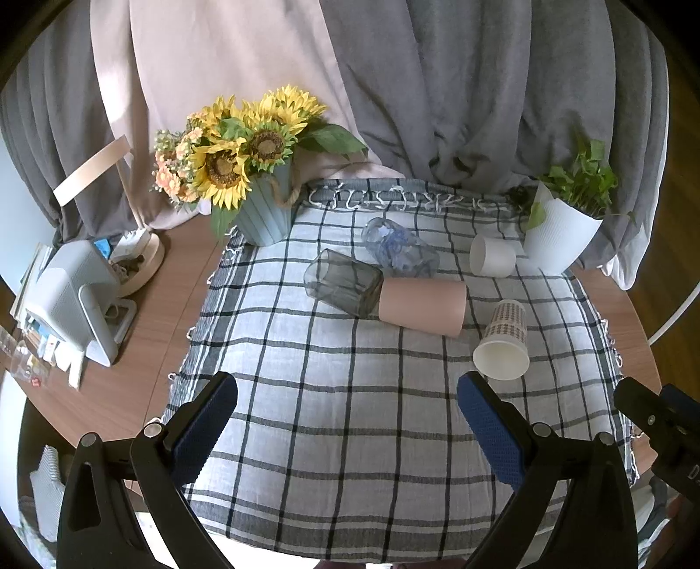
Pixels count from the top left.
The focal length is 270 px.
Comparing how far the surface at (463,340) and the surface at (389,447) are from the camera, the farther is the surface at (463,340).
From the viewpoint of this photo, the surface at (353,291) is 39.9 cm away.
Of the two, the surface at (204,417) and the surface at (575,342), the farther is the surface at (575,342).
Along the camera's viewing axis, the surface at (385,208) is 53.1 cm out.
